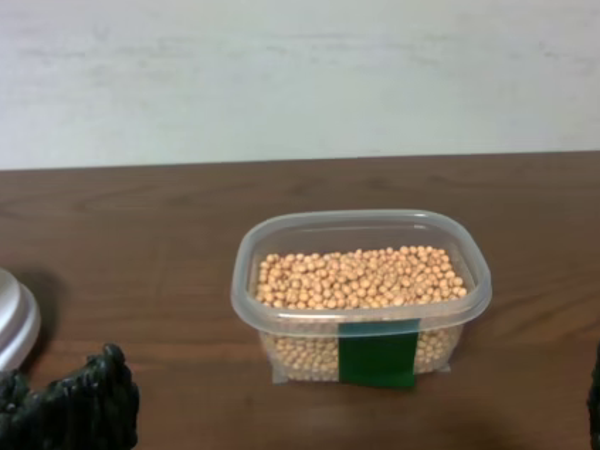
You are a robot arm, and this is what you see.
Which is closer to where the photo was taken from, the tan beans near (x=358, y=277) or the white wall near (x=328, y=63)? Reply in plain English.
Comparing the tan beans near (x=358, y=277) with the white wall near (x=328, y=63), the nearer to the camera is the tan beans.
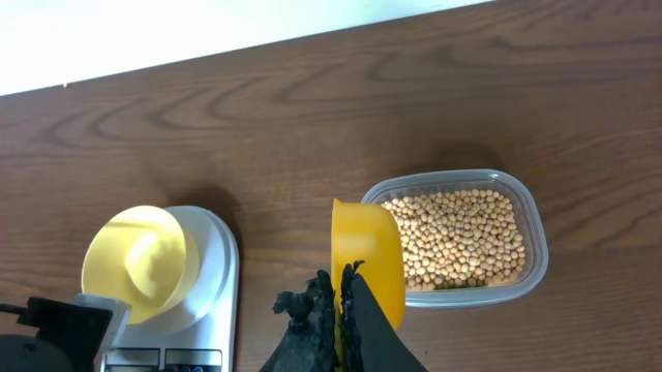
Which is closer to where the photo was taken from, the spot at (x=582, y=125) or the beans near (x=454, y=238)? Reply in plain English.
Comparing the spot at (x=582, y=125) with the beans near (x=454, y=238), the nearer to the camera is the beans near (x=454, y=238).
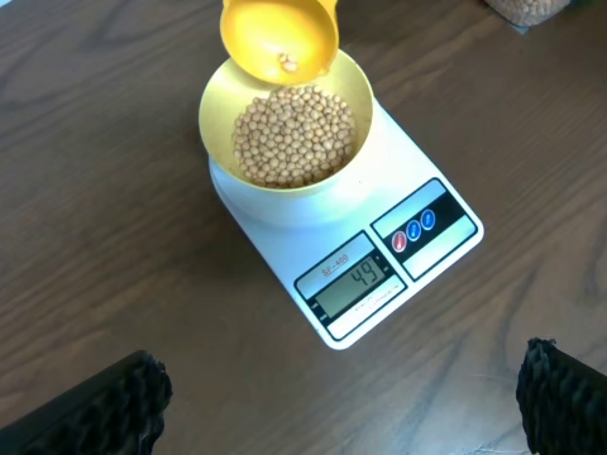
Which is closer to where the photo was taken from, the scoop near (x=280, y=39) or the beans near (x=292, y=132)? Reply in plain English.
Comparing the scoop near (x=280, y=39) with the beans near (x=292, y=132), the nearer to the camera is the scoop.
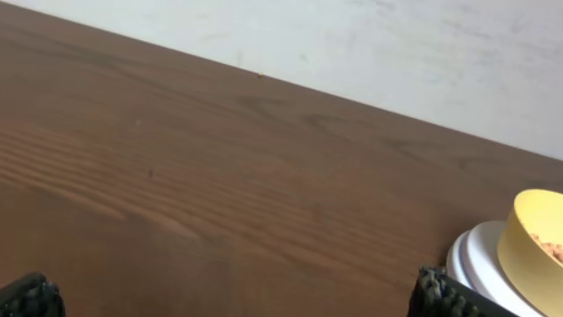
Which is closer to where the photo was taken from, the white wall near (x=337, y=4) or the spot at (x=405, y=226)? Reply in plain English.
Comparing the white wall near (x=337, y=4) with the spot at (x=405, y=226), the nearer to the camera is the spot at (x=405, y=226).
